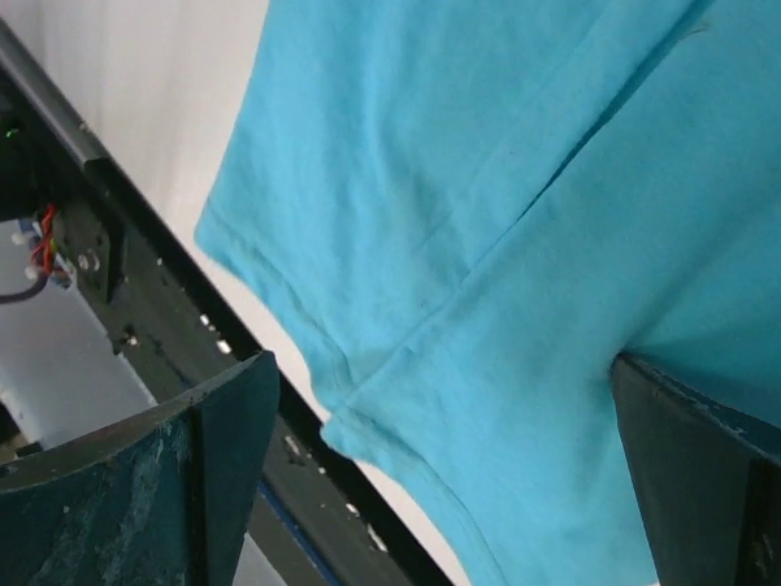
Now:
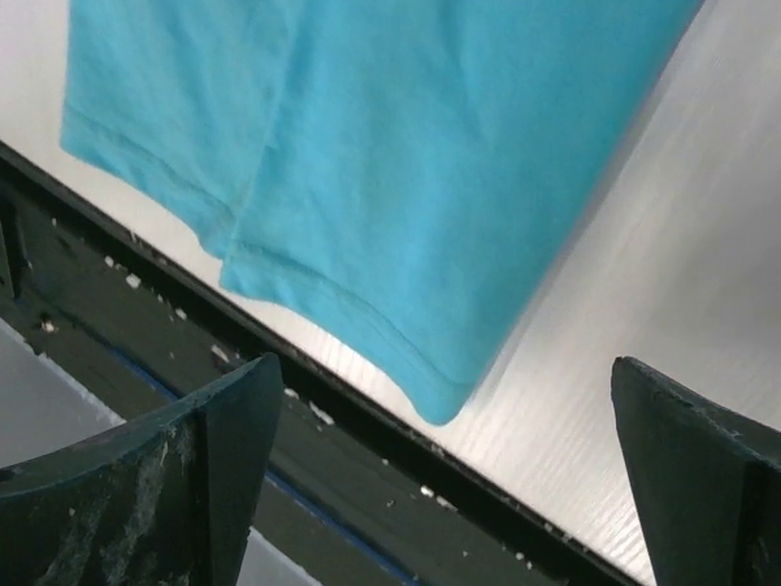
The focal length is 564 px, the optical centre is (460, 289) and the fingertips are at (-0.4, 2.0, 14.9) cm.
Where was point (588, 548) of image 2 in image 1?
out of view
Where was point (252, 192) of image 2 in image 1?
[380, 378]
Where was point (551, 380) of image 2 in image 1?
out of view
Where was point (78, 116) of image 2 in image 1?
[218, 220]
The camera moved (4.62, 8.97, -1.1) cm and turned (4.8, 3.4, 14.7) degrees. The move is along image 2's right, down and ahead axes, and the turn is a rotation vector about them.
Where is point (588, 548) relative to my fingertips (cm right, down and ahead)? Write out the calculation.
Same point in image 1: out of view, so can't triangulate
Depth by eye ≈ 21.2 cm
Right of the camera = (x - centre x) · depth / focal length = (588 - 460) · 21.2 / 564 = 4.8 cm
Down from the camera = (y - centre y) · depth / focal length = (548 - 289) · 21.2 / 564 = 9.7 cm
From the fingertips = (right, down, depth) - fingertips = (4.8, 9.7, 21.2) - (-0.4, 2.0, 14.9) = (5.2, 7.7, 6.3) cm
If I closed now, would that point be between the fingertips? no
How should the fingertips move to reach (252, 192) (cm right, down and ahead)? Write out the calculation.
Same point in image 1: (380, 378)
Lens distortion: small
Corrected for the turn = (380, 378) rotated by (-4.8, -3.4, -14.7) degrees = (376, 450)
Disparity in y = 450 - 192 = 258 px
Pixels from centre = 450 - 289 = 161 px
Depth = (focal length · move down - pixels from centre · move ahead) / disparity = (564 · 8.97 - 161 · (-1.1)) / 258 = (5059.08 - (-177.1)) / 258 = 5236.18 / 258 = 20.3 cm
Right of the camera = (x - centre x) · depth / focal length = (252 - 460) · 20.3 / 564 = -7.5 cm
Down from the camera = (y - centre y) · depth / focal length = (192 - 289) · 20.3 / 564 = -3.5 cm
From the fingertips = (right, down, depth) - fingertips = (-7.5, -3.5, 20.3) - (-0.4, 2.0, 14.9) = (-7.1, -5.5, 5.4) cm
If I closed now, would that point be between the fingertips? no
